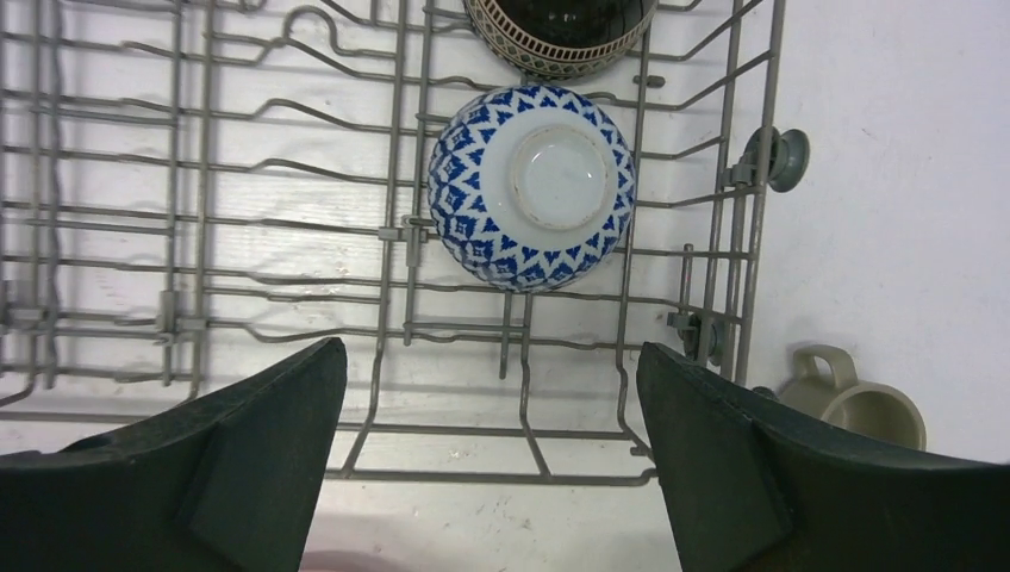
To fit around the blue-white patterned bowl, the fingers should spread 105 mm.
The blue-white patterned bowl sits 237 mm from the camera.
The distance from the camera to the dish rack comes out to 285 mm.
